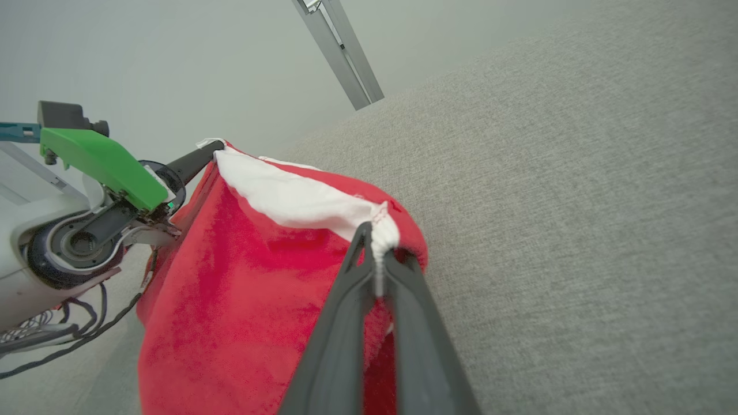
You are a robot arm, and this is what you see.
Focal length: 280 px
whether the spot at [368, 25] is farther from the viewer than the spot at [87, 232]
True or false?
true
Who's closer to the camera, the spot at [490, 121] or the spot at [497, 72]?
the spot at [490, 121]
How far is the spot at [368, 25] located from the spot at [59, 71] in centimeters? No need to be exact. Spell it out.
seventy-four centimetres
